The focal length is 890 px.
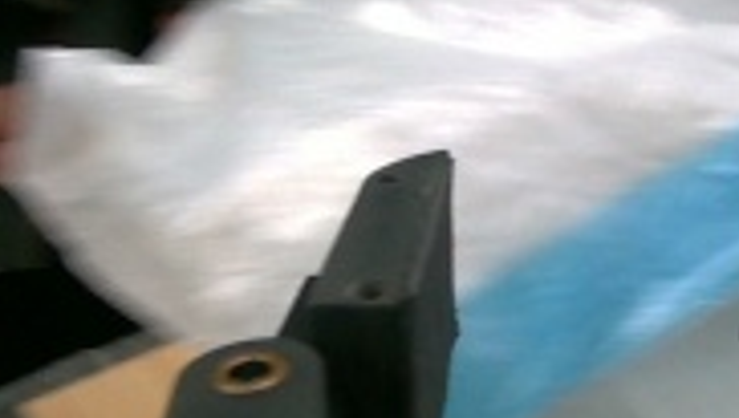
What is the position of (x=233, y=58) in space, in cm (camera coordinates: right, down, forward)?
(-3.3, -3.8, 23.2)

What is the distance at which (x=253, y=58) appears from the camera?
0.23 m

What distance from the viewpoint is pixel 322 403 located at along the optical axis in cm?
6.9

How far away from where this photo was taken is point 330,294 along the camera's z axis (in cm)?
7.9

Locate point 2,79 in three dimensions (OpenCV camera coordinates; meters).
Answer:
(-0.104, -0.038, 0.275)

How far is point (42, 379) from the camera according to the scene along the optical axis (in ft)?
4.83

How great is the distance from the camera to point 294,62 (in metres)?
0.23

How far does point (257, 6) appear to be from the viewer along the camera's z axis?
0.797 feet

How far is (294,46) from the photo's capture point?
230mm

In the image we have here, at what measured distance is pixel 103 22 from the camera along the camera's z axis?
10.74 inches

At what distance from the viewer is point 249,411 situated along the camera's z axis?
0.07 meters
